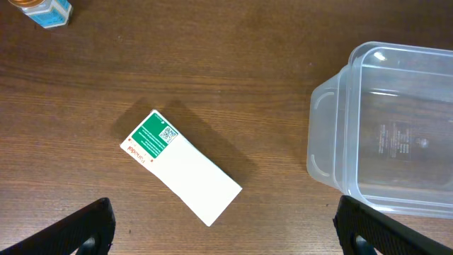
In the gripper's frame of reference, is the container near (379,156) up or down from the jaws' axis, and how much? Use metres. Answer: 0.081 m down
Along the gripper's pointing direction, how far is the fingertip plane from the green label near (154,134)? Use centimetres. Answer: 13.2 cm
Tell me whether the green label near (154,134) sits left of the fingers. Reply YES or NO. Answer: YES
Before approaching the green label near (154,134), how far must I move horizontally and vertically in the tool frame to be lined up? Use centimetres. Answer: 7.2 cm to the left / 3.5 cm down
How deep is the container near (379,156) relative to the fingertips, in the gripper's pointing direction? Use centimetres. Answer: 16.3 cm
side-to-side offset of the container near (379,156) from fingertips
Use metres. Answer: 0.185 m to the right
